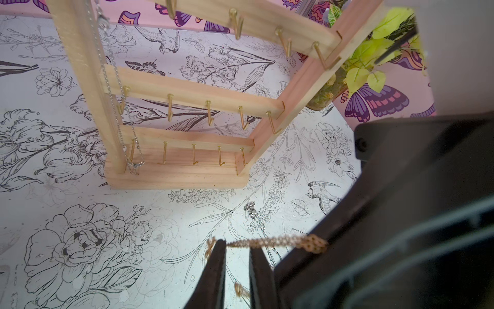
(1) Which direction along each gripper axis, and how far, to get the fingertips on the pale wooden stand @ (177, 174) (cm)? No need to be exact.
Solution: Left by 11cm, then down by 8cm, then forward by 19cm.
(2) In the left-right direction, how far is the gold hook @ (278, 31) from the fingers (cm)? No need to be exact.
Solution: Right by 3cm.
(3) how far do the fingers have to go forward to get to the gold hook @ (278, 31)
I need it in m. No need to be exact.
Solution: 0.11m.
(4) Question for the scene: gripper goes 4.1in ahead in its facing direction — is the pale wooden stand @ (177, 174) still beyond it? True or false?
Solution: True.
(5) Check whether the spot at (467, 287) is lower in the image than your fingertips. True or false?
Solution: True.
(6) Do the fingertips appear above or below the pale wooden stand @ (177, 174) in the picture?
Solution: Below.
